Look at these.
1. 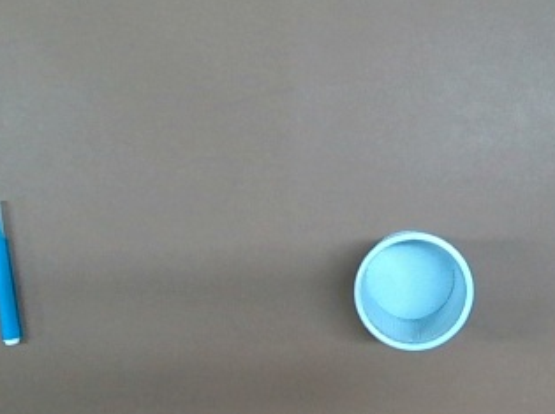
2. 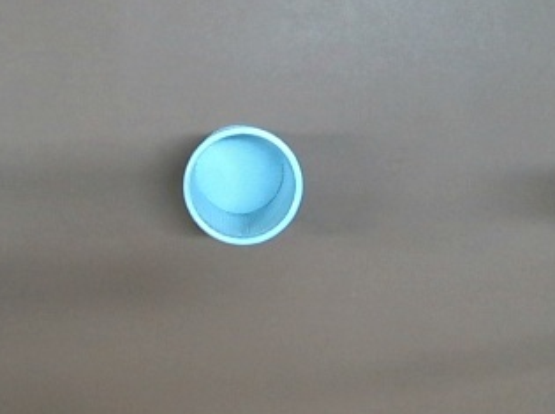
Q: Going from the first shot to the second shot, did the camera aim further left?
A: no
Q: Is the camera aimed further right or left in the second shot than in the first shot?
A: right
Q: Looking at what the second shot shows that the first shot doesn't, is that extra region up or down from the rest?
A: down
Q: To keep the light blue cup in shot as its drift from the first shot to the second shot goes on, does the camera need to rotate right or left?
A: left
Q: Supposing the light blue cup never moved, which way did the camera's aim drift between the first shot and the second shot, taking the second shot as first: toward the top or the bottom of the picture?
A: the top
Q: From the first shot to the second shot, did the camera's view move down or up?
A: down
